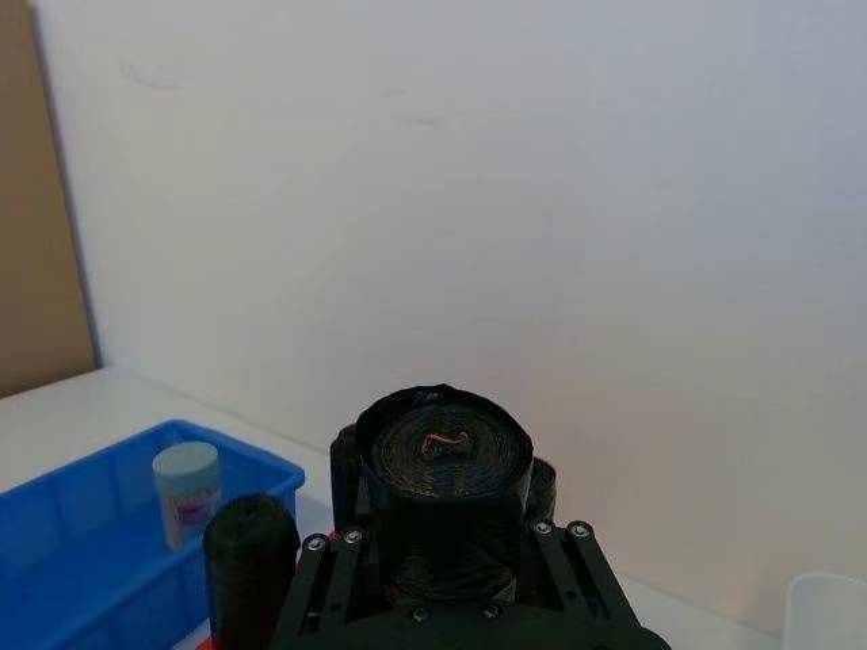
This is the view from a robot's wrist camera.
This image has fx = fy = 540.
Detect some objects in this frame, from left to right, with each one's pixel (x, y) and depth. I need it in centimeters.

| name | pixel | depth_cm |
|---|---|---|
| blue plastic bin | [87, 564] | 42.7 |
| white plastic container | [187, 481] | 41.4 |

